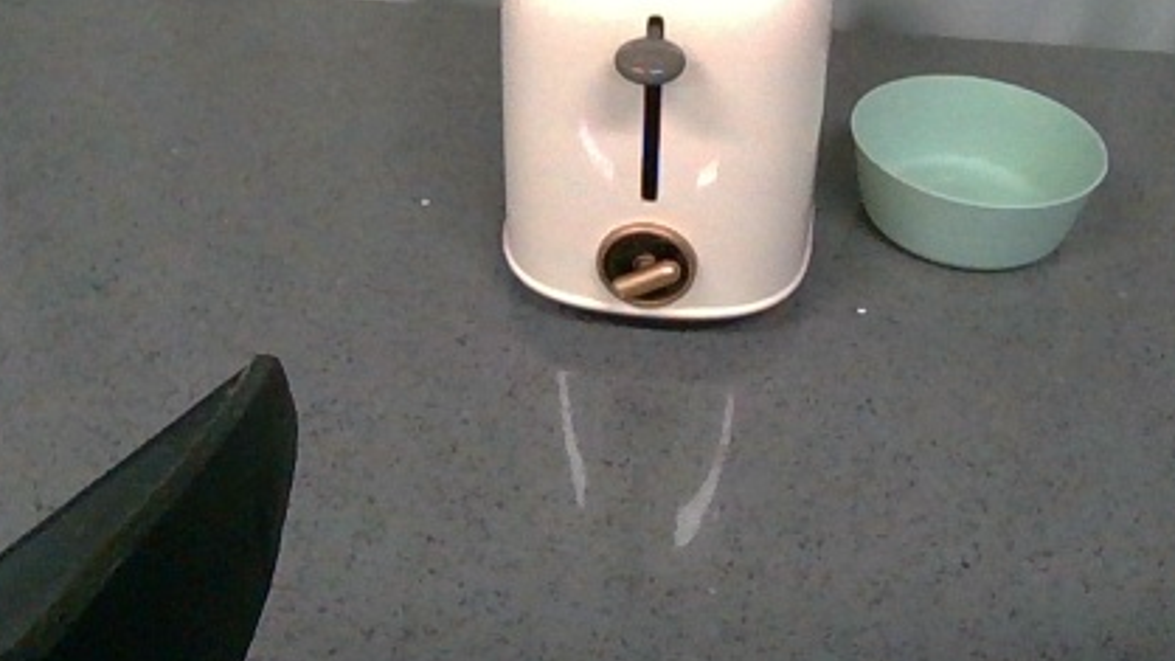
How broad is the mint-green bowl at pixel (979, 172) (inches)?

About 4 in.

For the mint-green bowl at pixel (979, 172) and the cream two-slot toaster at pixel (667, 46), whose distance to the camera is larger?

The mint-green bowl.

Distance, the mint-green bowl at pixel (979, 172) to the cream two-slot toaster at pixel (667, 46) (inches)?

About 10 in.

